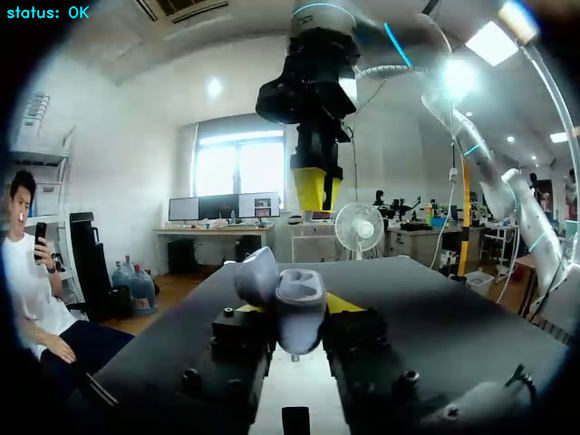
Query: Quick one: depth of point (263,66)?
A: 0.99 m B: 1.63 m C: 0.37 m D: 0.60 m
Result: B
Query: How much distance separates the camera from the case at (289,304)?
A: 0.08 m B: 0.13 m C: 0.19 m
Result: A
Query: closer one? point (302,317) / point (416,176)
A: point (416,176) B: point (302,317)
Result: B
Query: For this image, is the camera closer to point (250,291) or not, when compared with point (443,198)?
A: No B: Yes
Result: B
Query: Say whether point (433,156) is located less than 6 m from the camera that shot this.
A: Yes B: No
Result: A
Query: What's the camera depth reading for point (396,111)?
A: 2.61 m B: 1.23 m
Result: A
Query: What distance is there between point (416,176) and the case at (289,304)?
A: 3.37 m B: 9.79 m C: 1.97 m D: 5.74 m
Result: A
